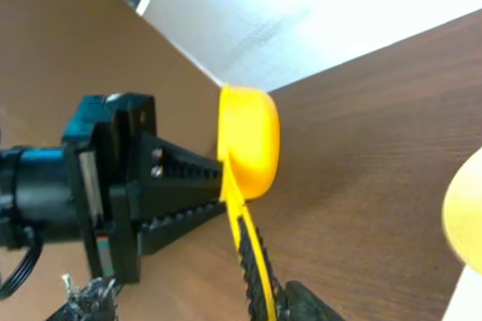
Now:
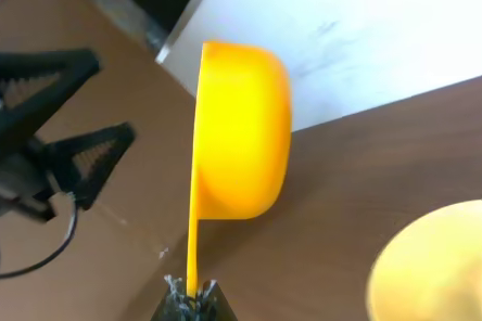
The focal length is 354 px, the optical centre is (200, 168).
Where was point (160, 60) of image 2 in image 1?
[140, 12]
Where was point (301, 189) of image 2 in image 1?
[308, 139]
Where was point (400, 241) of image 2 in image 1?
[475, 163]
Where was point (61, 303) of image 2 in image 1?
[48, 278]
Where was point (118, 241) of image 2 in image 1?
hidden
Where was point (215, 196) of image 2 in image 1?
moved
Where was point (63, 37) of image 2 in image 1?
out of view
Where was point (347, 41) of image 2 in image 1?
out of view
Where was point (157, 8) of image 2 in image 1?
out of view
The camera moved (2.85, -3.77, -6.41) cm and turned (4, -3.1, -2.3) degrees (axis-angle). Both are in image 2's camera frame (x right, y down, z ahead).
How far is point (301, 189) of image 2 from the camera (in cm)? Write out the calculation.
Same point in image 1: (308, 139)
Lens distortion: small
Corrected for the turn = (308, 139) rotated by (-4, 3.1, 2.3) degrees = (330, 168)
Shift in x = 330 - 301 = 29 px
Pixels from centre = 330 - 200 = 130 px
Depth = (focal length * move right - pixels from centre * move ahead) / shift = (354 * 2.85 - 130 * (-6.41)) / 29 = (1008.9 - (-833.3)) / 29 = 1842.2 / 29 = 63.5 cm
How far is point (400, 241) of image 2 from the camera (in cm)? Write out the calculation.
Same point in image 1: (475, 163)
Lens distortion: small
Corrected for the turn = (475, 163) rotated by (-4, 3.1, 2.3) degrees = (507, 200)
Shift in x = 507 - 400 = 107 px
Pixels from centre = 507 - 200 = 307 px
Depth = (focal length * move right - pixels from centre * move ahead) / shift = (354 * 2.85 - 307 * (-6.41)) / 107 = (1008.9 - (-1967.87)) / 107 = 2976.77 / 107 = 27.8 cm
